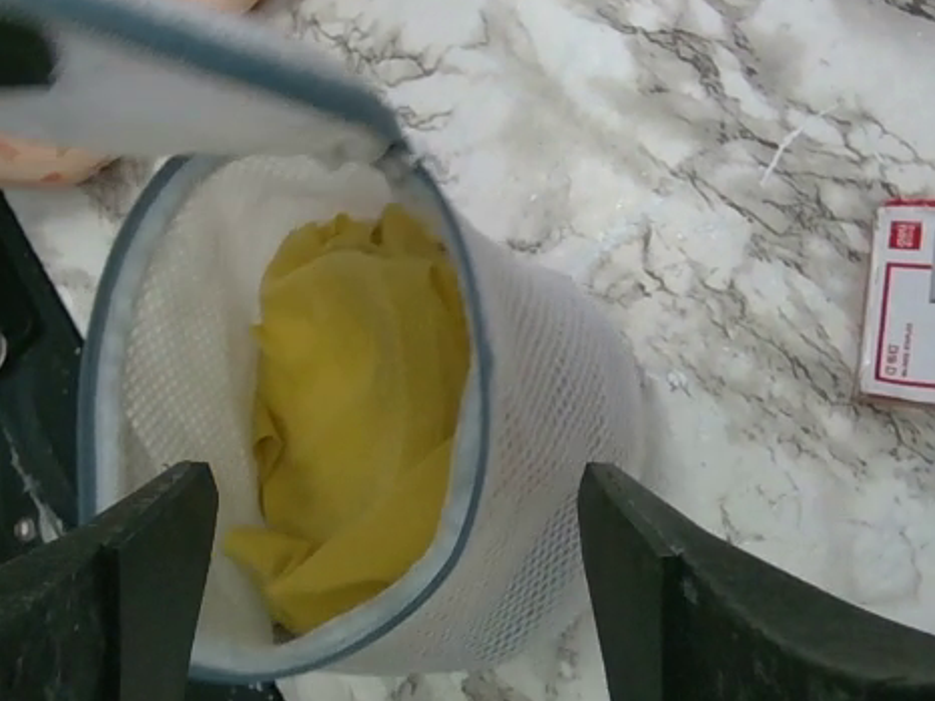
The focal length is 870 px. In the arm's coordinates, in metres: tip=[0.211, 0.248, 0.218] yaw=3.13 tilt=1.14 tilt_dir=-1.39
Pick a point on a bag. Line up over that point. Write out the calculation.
Bag: pixel (538, 426)
Spot straight below the gripper: (503, 501)
Gap right in the image ≈ 0.004 m
Gap up in the image ≈ 0.021 m
Image right, in the arm's axes = (cos(yaw), sin(yaw)) = (cos(3.13), sin(3.13)) = (-1.000, 0.012)
Image up, in the arm's axes = (-sin(yaw), cos(yaw)) = (-0.012, -1.000)
Move = gap right * image right + gap up * image up = 0.004 * (-1.000, 0.012) + 0.021 * (-0.012, -1.000) = (-0.004, -0.021) m
Goal = tip + move = (0.211, 0.248) + (-0.004, -0.021) = (0.207, 0.227) m
Length of the move = sqrt((-0.004)^2 + (-0.021)^2) = 0.021 m
Lined up to begin with (within 0.02 m)? 0.021 >= 0.02, so no
